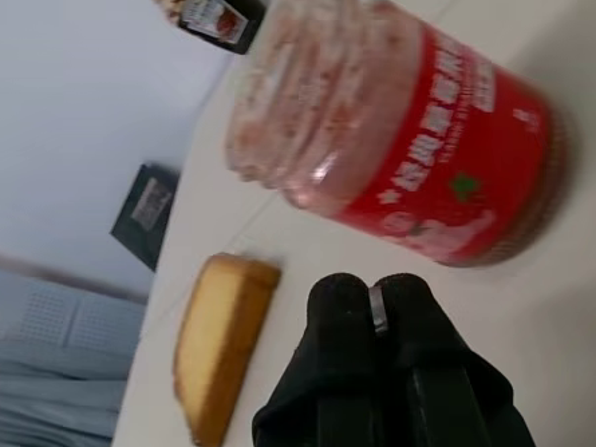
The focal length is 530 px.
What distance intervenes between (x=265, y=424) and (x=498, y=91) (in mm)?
102

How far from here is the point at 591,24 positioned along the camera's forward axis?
0.508 feet

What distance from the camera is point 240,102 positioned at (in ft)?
0.507

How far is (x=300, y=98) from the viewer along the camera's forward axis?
122 millimetres

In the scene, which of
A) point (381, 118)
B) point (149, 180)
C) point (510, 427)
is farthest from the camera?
point (149, 180)

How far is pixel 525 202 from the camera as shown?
0.455 feet

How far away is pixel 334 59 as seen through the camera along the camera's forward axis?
4.62 inches

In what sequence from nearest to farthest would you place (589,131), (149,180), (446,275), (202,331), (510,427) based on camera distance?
(510,427), (589,131), (446,275), (202,331), (149,180)

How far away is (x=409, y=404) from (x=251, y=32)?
63.2 centimetres

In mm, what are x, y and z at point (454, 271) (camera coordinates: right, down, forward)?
(52, 16, 172)

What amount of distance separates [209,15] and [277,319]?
455 millimetres

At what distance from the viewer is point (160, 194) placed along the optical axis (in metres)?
1.017

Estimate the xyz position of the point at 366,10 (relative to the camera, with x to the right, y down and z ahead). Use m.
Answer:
(0.016, -0.049, 0.124)

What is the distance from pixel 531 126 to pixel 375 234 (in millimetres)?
49

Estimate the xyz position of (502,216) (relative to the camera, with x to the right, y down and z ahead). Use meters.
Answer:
(0.054, -0.002, 0.138)

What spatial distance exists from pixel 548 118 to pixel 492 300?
5.3 centimetres

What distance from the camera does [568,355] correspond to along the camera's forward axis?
0.405ft

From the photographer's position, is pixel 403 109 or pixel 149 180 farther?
pixel 149 180

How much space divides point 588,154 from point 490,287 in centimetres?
4.5

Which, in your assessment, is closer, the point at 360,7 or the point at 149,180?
the point at 360,7

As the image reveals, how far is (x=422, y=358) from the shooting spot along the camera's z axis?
68 mm

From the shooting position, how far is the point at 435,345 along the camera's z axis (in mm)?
69

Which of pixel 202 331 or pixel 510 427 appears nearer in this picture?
pixel 510 427
